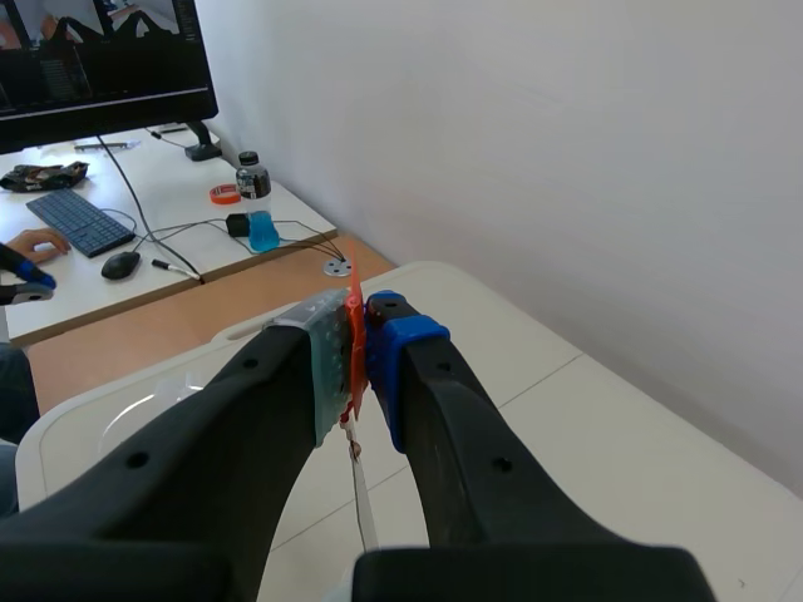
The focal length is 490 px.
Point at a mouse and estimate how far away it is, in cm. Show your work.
Location: (121, 264)
Opposite edges: (102, 275), (140, 256)
Size in pixels = √((140 - 102)² + (275 - 256)²) = 42 px
Physical size ≈ 8.6 cm
Distance from the camera = focal length · physical size / size in pixels = 490 · 8.6 / 42 = 100.3 cm
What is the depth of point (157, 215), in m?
1.275
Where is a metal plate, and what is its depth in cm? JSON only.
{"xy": [335, 269], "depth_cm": 109.0}
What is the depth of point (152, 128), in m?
1.771
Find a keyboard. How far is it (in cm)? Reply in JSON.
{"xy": [90, 231], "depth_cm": 118.5}
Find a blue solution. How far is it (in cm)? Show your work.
Location: (264, 237)
Opposite edges: (253, 212), (268, 250)
Size in pixels = √((268 - 253)² + (250 - 212)²) = 41 px
Physical size ≈ 9.3 cm
Distance from the camera = focal length · physical size / size in pixels = 490 · 9.3 / 41 = 111.1 cm
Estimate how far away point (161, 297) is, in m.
1.021
